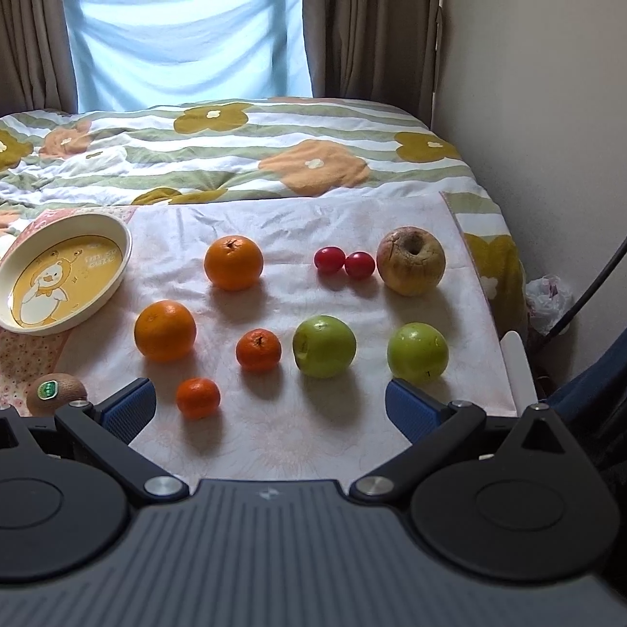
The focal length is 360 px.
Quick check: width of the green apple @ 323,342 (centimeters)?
5.2
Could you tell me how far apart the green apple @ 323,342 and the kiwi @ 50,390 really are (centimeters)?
23.6
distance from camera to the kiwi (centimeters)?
26.1
